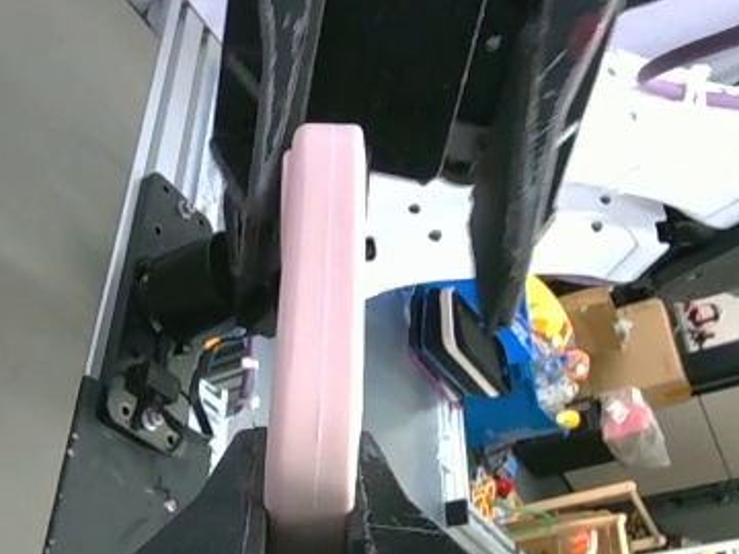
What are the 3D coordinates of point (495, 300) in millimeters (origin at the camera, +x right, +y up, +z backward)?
(23, -4, -148)

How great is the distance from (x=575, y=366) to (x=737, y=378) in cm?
148.5

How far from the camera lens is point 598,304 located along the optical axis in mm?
4084

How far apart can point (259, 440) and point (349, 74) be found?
0.349 feet

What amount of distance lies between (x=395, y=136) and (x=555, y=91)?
5.7 cm

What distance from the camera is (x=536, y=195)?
0.494 feet

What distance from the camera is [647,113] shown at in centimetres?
38.5

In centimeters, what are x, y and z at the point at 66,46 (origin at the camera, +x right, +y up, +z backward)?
(-20.3, 15.5, -53.6)

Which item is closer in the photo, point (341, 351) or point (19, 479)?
point (341, 351)

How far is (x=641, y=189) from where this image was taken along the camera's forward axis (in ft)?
1.40

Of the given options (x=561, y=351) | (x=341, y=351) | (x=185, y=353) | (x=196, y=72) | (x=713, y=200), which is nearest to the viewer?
(x=341, y=351)

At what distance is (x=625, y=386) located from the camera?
380.5cm

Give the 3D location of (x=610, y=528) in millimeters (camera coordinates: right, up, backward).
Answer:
(900, -941, -2997)

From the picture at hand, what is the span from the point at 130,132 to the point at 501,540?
631 millimetres

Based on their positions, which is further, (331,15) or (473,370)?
(473,370)

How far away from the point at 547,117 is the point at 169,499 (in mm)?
383

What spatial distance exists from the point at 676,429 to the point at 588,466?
1.685ft

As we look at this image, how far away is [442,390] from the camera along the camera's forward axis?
0.97 meters

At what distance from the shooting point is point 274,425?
10.1 centimetres

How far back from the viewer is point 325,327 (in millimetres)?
106

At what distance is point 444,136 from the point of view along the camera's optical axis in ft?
0.69

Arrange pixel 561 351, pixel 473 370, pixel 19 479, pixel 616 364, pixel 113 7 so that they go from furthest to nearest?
pixel 616 364
pixel 561 351
pixel 473 370
pixel 113 7
pixel 19 479
